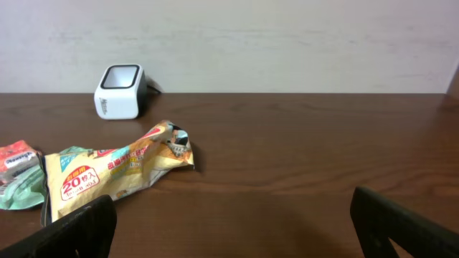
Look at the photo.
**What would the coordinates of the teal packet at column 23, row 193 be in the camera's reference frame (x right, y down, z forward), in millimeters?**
[-257, 82, 290]

